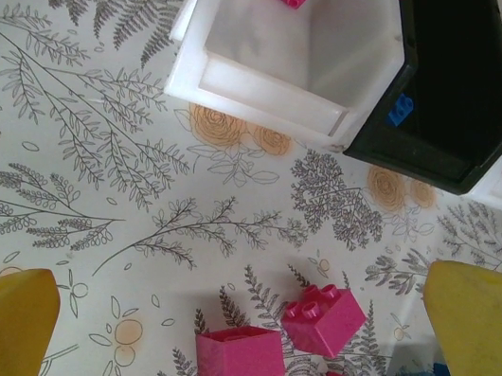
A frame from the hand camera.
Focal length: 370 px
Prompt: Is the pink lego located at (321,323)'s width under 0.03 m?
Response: Nope.

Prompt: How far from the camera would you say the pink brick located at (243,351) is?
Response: Looks like 16.5 cm.

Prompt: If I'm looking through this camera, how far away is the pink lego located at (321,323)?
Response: Roughly 18.7 cm.

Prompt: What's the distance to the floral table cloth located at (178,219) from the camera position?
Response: It's roughly 20.3 cm from the lens.

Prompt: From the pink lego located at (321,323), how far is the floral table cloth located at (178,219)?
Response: Somewhere around 9.2 cm.

